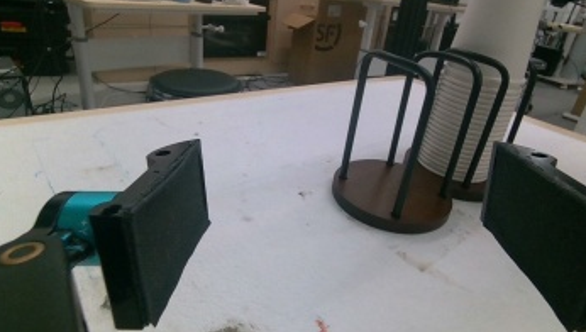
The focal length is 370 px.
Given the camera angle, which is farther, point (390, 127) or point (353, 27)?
point (353, 27)

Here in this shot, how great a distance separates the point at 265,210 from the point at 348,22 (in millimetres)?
2797

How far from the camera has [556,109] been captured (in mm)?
3205

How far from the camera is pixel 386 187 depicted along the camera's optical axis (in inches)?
13.13

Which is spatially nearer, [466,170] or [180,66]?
[466,170]

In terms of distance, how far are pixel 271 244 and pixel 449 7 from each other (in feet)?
10.459

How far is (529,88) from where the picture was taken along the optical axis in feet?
1.138

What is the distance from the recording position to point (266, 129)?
44.9 cm

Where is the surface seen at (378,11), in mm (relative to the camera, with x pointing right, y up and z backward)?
(615, 1113, -2581)

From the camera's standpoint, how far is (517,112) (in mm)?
357

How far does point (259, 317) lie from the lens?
21.0 centimetres

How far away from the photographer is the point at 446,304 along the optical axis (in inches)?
9.06

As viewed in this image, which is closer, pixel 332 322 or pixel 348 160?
pixel 332 322

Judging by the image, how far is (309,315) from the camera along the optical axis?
213mm

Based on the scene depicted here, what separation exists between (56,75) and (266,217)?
8.676 feet

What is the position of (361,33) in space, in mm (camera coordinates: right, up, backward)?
(552, 1067, -2898)

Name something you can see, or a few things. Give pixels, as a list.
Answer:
- holder (393, 195)

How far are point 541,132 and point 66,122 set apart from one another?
66.1cm
